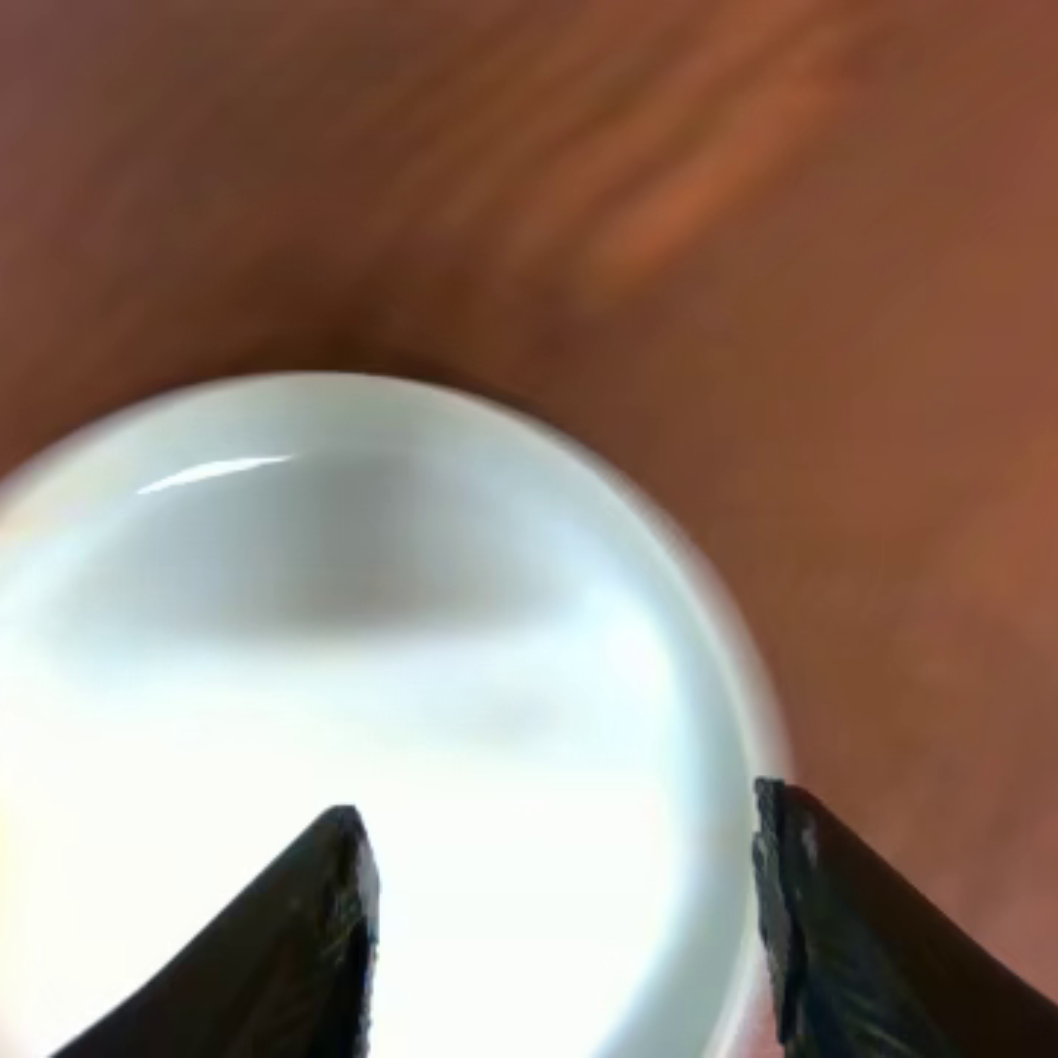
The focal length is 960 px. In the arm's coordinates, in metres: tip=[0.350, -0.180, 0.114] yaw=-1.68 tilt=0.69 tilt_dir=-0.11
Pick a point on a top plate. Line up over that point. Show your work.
Top plate: pixel (318, 598)
Going straight down, the gripper lands at: (544, 824)
Offset right in the picture ≈ -0.053 m
Offset up in the picture ≈ 0.050 m
Picture right, in the arm's axes = (cos(yaw), sin(yaw)) = (cos(-1.68), sin(-1.68)) = (-0.109, -0.994)
Picture up, in the arm's axes = (-sin(yaw), cos(yaw)) = (0.994, -0.109)
Move = offset right × picture right + offset up × picture up = -0.053 × (-0.109, -0.994) + 0.050 × (0.994, -0.109) = (0.055, 0.047) m
New position = tip + move = (0.350, -0.180) + (0.055, 0.047) = (0.405, -0.133) m
Length of the move = √(0.055² + 0.047²) = 0.072 m
Already lined up (within 0.02 m)? 0.072 ≥ 0.02, so no
